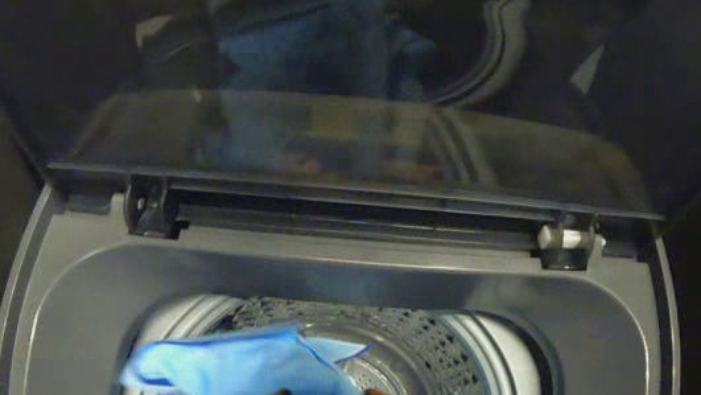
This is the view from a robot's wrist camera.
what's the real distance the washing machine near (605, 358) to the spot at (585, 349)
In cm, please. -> about 1.5 cm
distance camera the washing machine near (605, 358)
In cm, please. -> about 20.6 cm
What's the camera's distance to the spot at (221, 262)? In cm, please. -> about 21.9 cm
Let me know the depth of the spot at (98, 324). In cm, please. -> about 20.3 cm
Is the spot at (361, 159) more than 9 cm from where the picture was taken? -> yes
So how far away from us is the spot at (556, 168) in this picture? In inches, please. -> about 7.8 in
